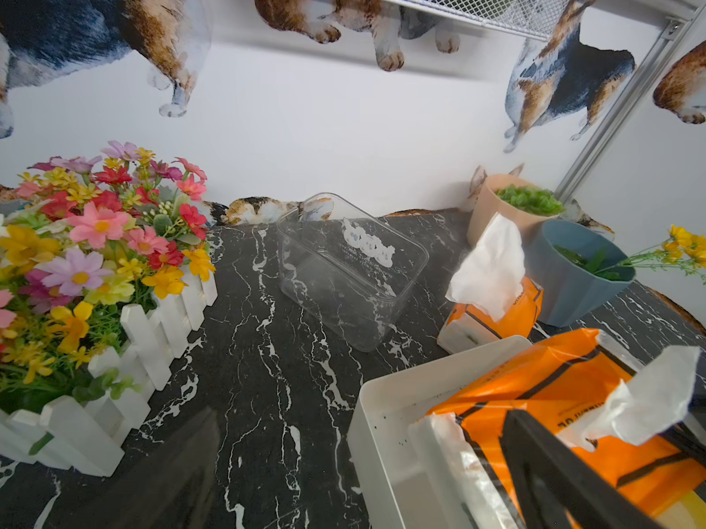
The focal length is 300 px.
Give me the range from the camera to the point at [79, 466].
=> 251 mm
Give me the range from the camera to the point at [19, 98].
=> 358 mm
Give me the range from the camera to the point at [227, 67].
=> 397 mm
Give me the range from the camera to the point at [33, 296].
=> 201 mm
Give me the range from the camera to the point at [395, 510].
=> 218 mm
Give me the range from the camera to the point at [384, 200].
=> 628 mm
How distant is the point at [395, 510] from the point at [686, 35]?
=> 916 mm
